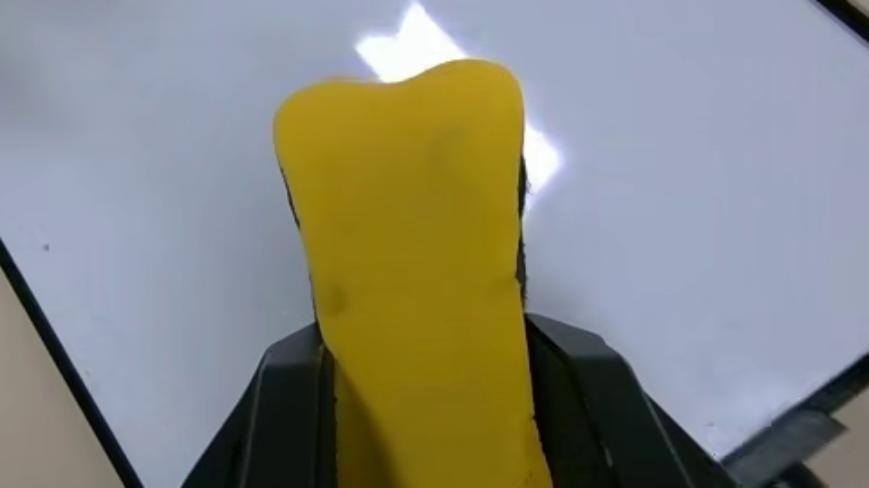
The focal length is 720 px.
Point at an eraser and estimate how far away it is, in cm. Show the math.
Position in the image: (423, 317)
Opposite edges: (321, 336), (524, 318)
Size in pixels = sqrt((524 - 321)**2 + (336 - 318)**2) = 204 px
Real size ~ 2.5 cm
Depth = focal length * real size / size in pixels = 720 * 2.5 / 204 = 8.8 cm
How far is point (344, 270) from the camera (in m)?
0.089
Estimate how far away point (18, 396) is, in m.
0.193
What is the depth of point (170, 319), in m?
0.184
